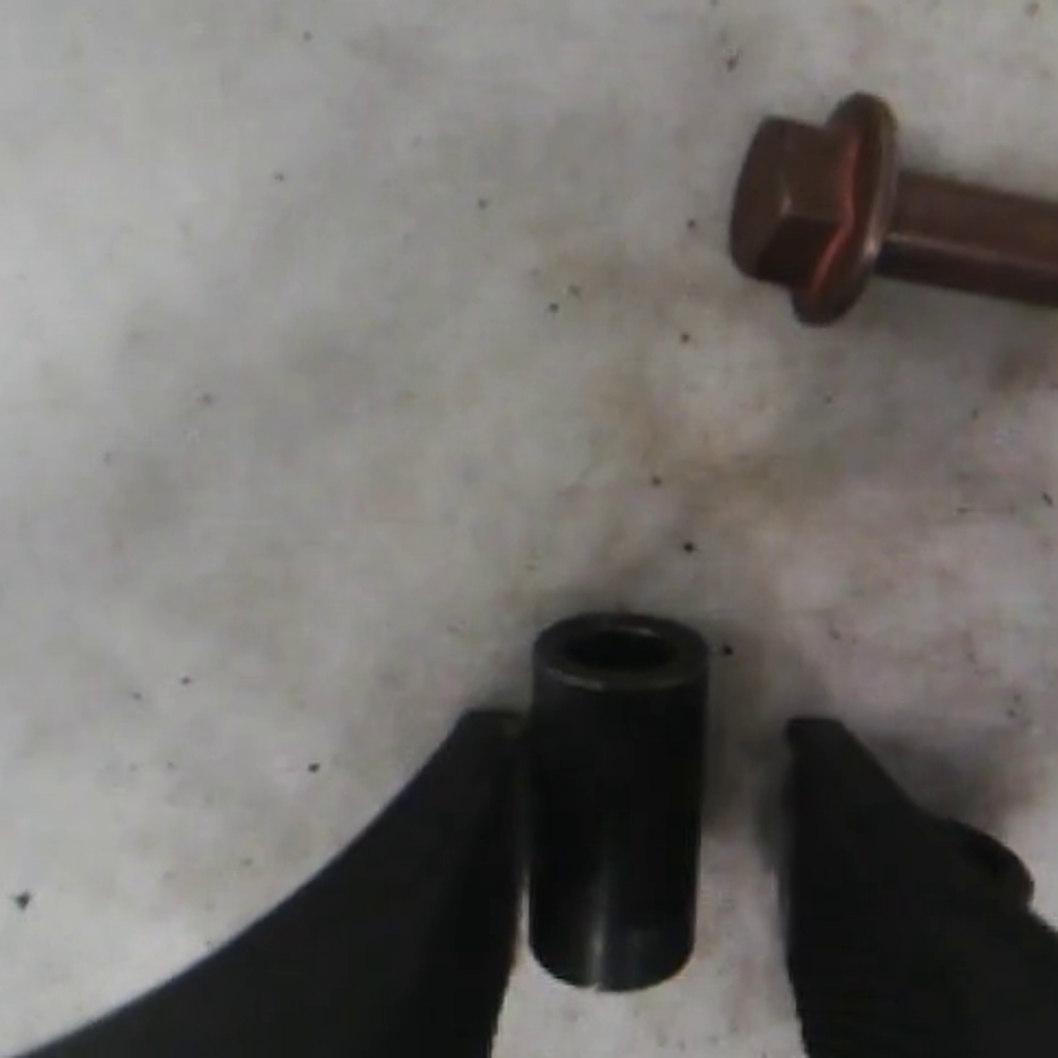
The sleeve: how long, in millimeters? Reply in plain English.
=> It's 37 mm long.
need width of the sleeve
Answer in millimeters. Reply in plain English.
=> Looks like 17 mm.
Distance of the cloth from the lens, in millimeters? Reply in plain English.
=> 107 mm.
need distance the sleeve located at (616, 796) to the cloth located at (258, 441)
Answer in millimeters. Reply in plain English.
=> About 49 mm.
